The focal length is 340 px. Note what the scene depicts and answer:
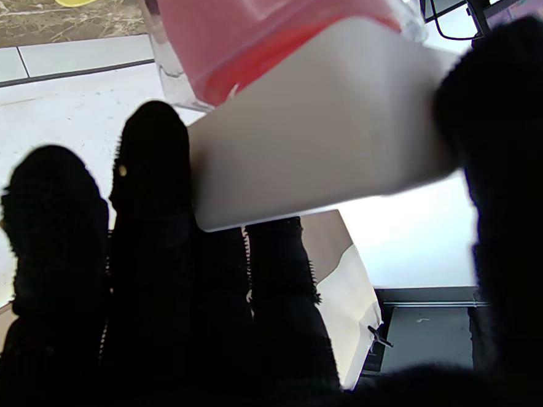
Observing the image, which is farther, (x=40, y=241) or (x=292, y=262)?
(x=292, y=262)

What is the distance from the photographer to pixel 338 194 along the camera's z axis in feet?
0.219

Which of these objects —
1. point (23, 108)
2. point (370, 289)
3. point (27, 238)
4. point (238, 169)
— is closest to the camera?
point (27, 238)

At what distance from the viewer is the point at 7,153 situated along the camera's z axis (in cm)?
49.3

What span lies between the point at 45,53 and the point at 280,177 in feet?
2.098

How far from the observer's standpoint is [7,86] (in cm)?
49.8

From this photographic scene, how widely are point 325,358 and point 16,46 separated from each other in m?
0.628

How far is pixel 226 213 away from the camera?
8.6cm

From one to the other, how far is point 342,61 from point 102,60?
2.329 feet

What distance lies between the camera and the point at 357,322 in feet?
3.618

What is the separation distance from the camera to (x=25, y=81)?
1.706 feet

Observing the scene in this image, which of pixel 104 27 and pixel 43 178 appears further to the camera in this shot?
pixel 104 27

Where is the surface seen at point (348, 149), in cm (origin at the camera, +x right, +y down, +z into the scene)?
(1.4, -1.0, 6.4)

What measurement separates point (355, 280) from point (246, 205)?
44.08 inches

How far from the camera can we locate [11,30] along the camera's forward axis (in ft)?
1.352

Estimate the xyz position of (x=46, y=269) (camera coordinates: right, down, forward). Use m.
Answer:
(-0.045, 0.013, 0.061)

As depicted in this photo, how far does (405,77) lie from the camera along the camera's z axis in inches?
2.57

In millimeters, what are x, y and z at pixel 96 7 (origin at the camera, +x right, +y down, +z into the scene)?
(-259, -293, 462)

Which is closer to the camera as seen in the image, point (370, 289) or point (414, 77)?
point (414, 77)

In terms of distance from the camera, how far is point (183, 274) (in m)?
0.080

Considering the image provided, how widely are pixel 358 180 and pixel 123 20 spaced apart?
2.092 ft

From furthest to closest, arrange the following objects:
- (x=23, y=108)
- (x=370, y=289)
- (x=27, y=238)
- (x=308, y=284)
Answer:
1. (x=370, y=289)
2. (x=23, y=108)
3. (x=308, y=284)
4. (x=27, y=238)

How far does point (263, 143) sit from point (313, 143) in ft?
0.043
